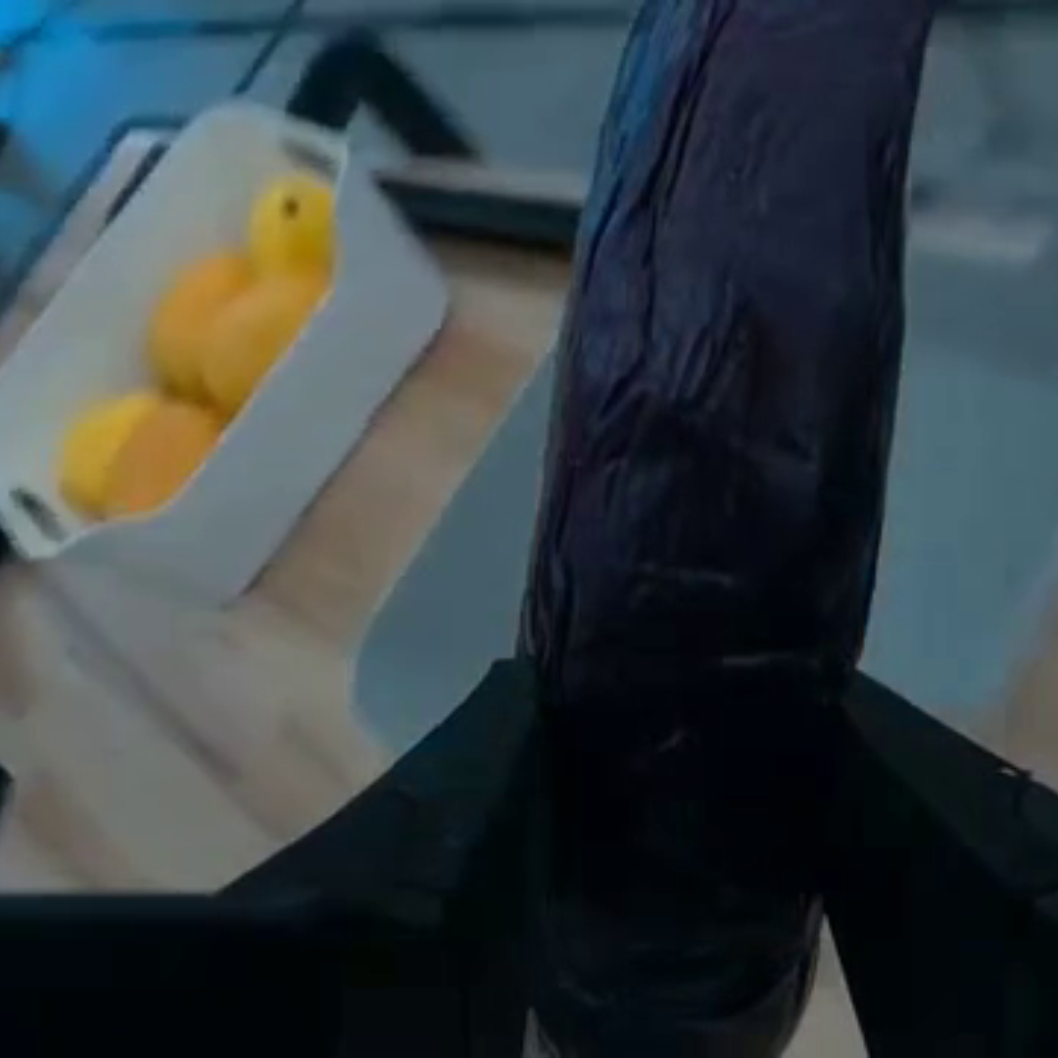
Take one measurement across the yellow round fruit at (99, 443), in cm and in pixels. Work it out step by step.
Physical size ≈ 5.1 cm
Edges: (70, 502), (123, 397)
Size in pixels = sqrt((123 - 70)^2 + (502 - 397)^2) = 118 px
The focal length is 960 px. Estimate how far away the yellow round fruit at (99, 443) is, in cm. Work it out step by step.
Distance = focal length * physical size / size in pixels = 960 * 5.1 / 118 = 41.5 cm
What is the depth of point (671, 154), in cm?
8.6
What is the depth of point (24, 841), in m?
0.41
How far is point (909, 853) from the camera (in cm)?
7.6
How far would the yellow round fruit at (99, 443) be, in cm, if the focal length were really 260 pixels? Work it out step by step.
Distance = focal length * physical size / size in pixels = 260 * 5.1 / 118 = 11.2 cm
